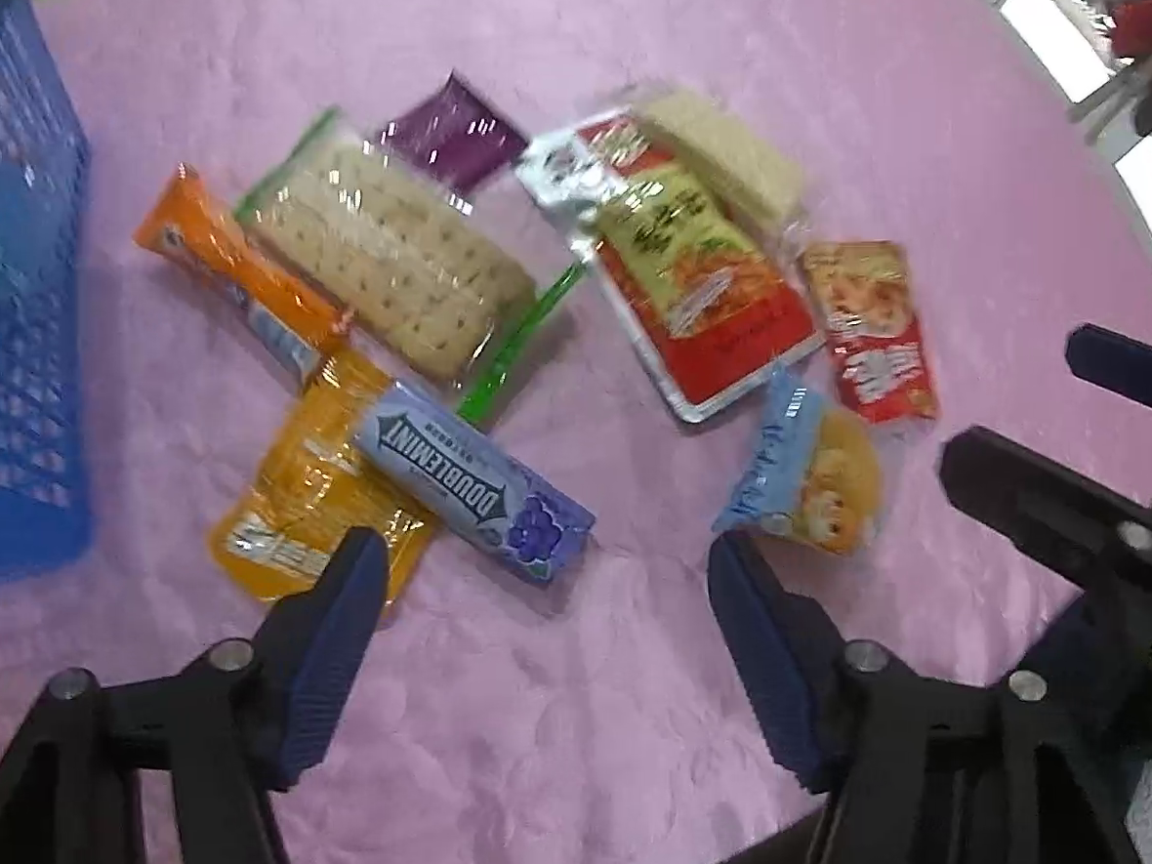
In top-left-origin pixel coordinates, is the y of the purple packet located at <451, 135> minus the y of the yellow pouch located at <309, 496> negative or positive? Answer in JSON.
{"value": "negative"}
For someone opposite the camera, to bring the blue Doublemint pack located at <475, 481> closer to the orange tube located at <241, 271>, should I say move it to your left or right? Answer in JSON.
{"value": "right"}
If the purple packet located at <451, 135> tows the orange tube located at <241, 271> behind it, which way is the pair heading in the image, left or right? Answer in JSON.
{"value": "right"}
